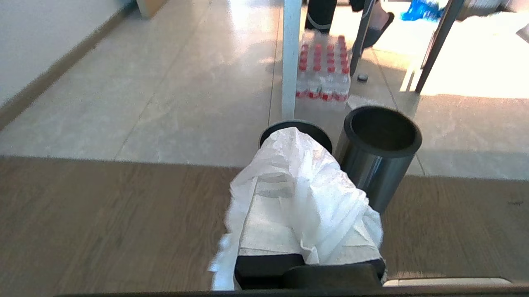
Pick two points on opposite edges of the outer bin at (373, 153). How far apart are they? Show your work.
Real size ≈ 19.6 cm
Edge pixels: (340, 136), (406, 171)
Size in the image = √((406 − 340)² + (171 − 136)²) = 75 px
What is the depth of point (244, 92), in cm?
141.5
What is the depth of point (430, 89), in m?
1.40
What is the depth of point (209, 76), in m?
1.52
